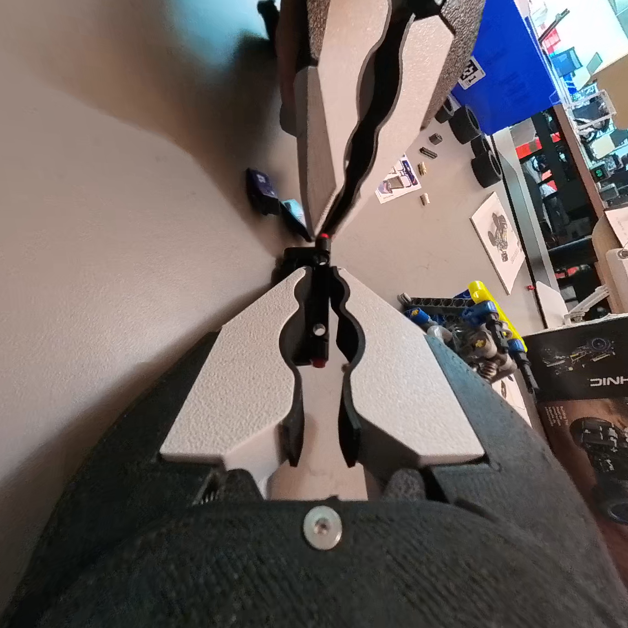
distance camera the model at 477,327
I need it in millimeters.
170 millimeters.
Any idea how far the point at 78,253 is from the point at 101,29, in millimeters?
98 millimeters.
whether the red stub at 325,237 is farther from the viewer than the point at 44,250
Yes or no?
Yes.
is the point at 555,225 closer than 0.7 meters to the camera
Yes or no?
No.
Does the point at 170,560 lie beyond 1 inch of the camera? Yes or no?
Yes.
